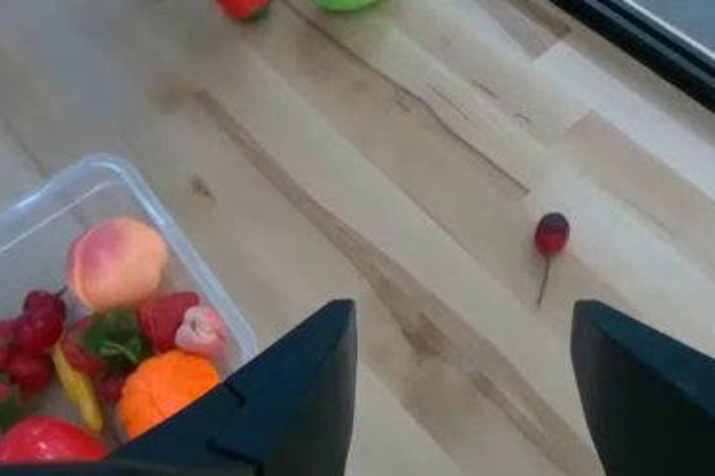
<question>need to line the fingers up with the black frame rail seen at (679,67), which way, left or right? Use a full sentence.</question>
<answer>To line up with the black frame rail seen at (679,67), the gripper must shift right.</answer>
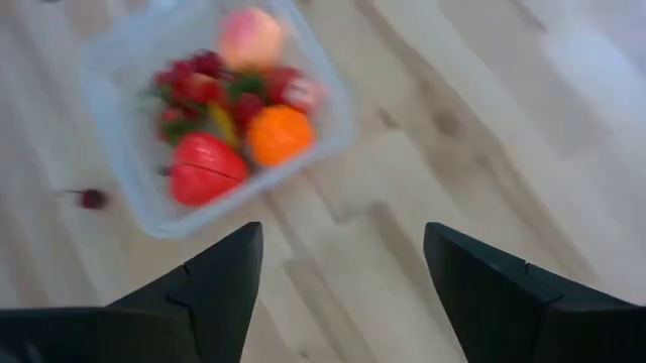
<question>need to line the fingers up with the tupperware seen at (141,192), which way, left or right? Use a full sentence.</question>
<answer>To line up with the tupperware seen at (141,192), the gripper must shift left.</answer>
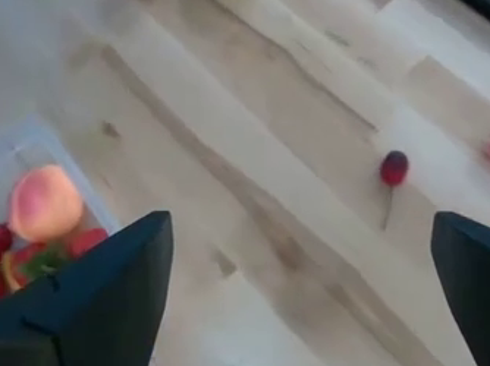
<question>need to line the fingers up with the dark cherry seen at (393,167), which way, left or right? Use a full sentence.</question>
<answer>To line up with the dark cherry seen at (393,167), the gripper must shift right.</answer>
